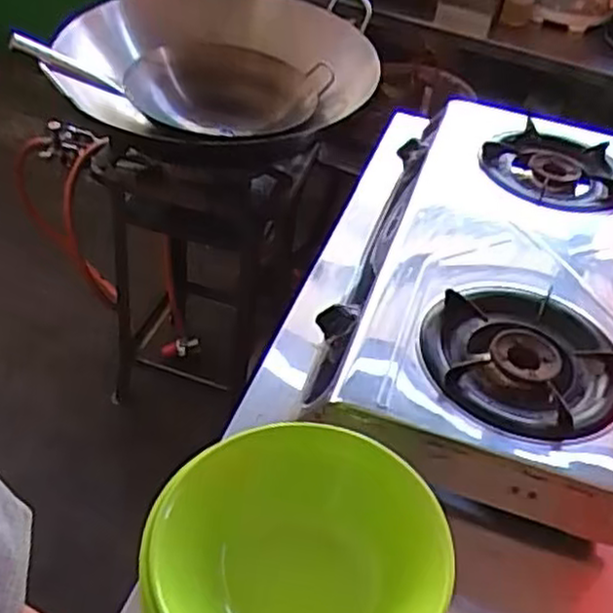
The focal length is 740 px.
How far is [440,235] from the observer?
140.9 cm

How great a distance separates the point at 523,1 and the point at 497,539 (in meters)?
1.586

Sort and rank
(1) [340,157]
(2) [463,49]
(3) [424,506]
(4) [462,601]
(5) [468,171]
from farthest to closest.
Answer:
(2) [463,49] → (1) [340,157] → (5) [468,171] → (4) [462,601] → (3) [424,506]

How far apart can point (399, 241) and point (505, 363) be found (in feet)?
2.138

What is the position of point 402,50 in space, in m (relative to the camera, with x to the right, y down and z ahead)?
(0.256, -0.682, 1.976)

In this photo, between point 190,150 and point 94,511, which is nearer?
point 190,150

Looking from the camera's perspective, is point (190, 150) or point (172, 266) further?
point (172, 266)

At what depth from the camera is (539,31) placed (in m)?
1.953

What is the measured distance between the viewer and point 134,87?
1.443m

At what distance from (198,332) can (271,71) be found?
89.2 cm

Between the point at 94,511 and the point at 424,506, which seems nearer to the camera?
the point at 424,506

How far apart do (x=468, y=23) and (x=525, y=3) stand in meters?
0.154

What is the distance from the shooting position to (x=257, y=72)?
5.018ft

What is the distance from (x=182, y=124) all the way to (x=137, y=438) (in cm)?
96.7

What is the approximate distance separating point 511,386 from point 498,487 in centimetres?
11.6

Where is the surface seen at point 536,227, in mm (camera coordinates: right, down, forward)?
(434, -149, 1410)

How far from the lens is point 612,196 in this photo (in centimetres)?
110.7

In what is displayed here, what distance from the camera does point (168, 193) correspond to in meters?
1.378

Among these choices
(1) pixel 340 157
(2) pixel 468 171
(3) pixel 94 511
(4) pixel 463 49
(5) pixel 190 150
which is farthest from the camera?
(3) pixel 94 511

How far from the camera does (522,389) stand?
0.815 m

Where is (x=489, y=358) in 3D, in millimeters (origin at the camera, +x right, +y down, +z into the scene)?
(205, 58, 833)

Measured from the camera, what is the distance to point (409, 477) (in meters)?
0.474

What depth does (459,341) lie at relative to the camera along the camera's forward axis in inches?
35.10
